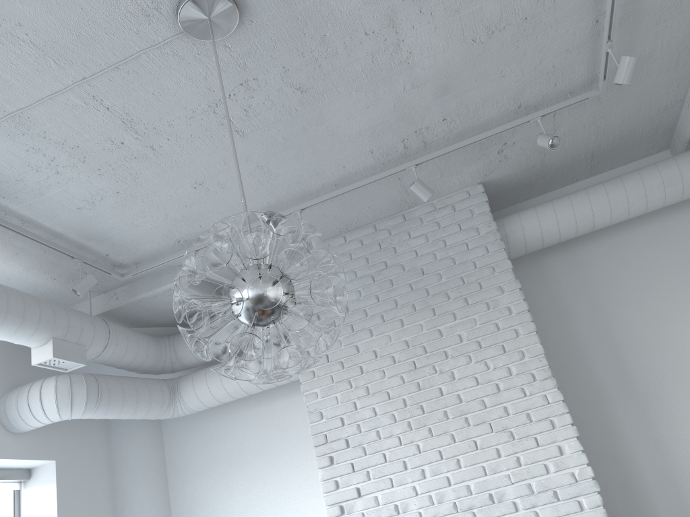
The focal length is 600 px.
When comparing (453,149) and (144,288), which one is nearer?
(453,149)

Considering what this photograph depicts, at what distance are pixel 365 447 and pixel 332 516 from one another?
476 millimetres

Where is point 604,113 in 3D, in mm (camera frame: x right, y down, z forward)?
(1677, -937, 3857)

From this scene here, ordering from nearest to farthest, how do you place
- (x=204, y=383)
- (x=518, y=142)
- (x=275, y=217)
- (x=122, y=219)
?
(x=275, y=217) → (x=122, y=219) → (x=518, y=142) → (x=204, y=383)

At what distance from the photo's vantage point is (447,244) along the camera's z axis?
423 cm

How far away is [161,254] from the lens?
4167 mm

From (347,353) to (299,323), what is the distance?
255 cm

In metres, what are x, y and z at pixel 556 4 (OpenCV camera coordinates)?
(1.02, -1.22, 2.87)

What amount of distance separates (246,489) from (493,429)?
6.98 ft

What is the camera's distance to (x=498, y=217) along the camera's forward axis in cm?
479

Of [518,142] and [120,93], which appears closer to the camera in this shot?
[120,93]

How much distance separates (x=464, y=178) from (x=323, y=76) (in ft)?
5.28

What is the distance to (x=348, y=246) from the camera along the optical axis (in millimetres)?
4472

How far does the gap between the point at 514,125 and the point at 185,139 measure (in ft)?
6.28

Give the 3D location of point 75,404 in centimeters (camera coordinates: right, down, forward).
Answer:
(-181, 98, 401)

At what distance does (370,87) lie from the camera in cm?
309

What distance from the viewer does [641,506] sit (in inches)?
151

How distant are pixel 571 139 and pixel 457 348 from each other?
1.62 meters

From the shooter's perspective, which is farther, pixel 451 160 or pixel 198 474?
pixel 198 474

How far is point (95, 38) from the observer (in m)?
2.43

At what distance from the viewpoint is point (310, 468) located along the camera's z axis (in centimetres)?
462

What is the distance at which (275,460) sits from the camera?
15.5ft

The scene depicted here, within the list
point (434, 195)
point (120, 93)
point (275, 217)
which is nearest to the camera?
point (275, 217)
